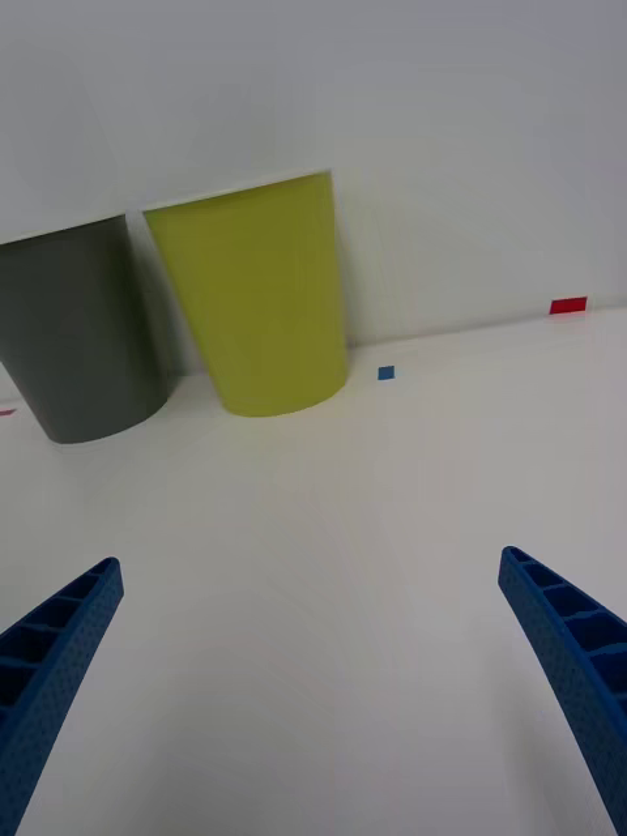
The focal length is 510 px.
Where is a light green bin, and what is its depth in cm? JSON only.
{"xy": [261, 302], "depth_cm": 49.0}
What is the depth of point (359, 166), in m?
0.583
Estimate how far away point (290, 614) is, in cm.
31.1
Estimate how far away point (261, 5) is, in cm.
51.3
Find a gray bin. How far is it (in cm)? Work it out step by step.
Position in the image: (79, 341)
Edge pixels: (42, 236), (116, 433)
Span in the image = sqrt((116 - 42)^2 + (433 - 236)^2) = 210 px
True span ≈ 22.4 cm
Depth = focal length * true span / span in the image = 510 * 22.4 / 210 = 54.4 cm
